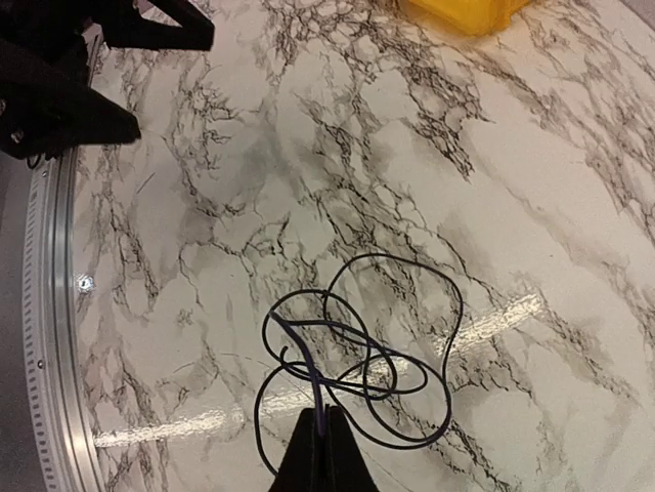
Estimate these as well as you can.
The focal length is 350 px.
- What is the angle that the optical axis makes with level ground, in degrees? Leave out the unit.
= 66
